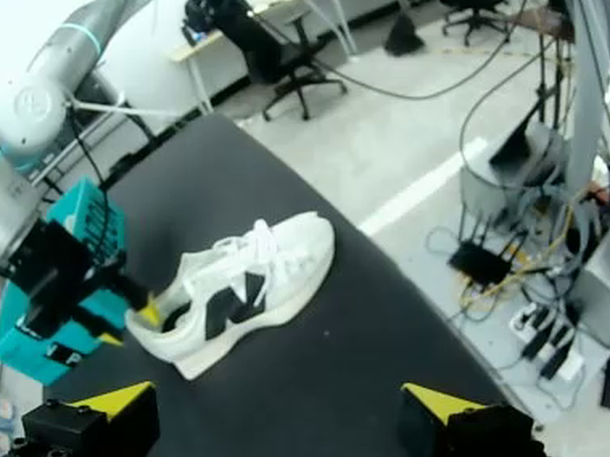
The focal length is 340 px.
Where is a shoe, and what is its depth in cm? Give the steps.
Pixel: (234, 290)
Endpoints: (142, 344), (332, 230)
Span in the image = √((332 − 142)² + (344 − 230)²) = 222 px
Real span ≈ 27.7 cm
Depth = focal length × real span ÷ span in the image = 340 × 27.7 ÷ 222 = 42.4 cm
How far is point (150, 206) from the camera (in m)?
0.79
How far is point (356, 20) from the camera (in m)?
3.04
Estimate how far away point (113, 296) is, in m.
0.57
